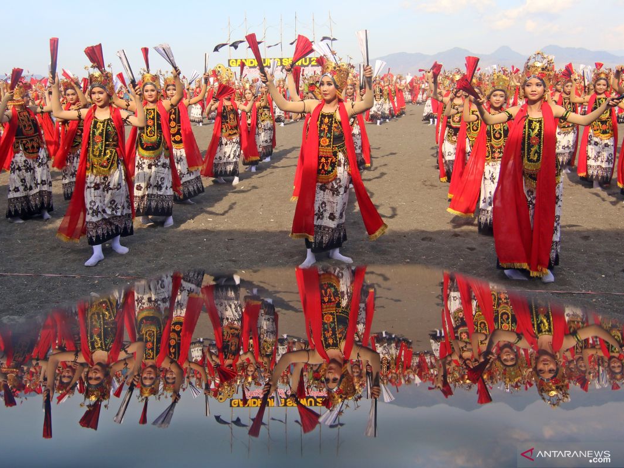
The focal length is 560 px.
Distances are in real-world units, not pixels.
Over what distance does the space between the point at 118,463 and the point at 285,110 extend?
3676 millimetres

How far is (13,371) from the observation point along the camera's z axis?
354 cm

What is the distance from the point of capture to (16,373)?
3.51m

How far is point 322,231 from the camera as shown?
563 cm

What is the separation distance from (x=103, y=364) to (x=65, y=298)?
1.57 meters

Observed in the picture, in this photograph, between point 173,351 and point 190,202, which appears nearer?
point 173,351

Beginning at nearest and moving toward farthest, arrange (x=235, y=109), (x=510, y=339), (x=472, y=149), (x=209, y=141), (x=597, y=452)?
(x=597, y=452) < (x=510, y=339) < (x=472, y=149) < (x=235, y=109) < (x=209, y=141)

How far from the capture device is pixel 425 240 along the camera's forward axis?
6.63 metres

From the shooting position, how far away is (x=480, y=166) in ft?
22.7

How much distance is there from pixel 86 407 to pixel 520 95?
527cm

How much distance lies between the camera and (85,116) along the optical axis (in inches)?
229

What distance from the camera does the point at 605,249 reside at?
615 centimetres

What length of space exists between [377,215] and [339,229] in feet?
1.44

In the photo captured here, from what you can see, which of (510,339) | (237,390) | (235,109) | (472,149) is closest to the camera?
(237,390)

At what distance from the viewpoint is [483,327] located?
408 centimetres

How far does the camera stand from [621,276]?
5.28 m

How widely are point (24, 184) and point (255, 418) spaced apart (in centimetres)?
600

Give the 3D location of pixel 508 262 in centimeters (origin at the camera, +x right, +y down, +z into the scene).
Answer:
(180, 26, 515)

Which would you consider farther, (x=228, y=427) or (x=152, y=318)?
(x=152, y=318)

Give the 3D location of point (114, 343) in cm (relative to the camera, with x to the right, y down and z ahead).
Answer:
(-137, 76, 391)

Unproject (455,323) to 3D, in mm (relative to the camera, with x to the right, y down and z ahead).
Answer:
(1069, 666, 4200)

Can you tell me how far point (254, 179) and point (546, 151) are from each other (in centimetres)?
672

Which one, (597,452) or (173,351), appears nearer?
(597,452)
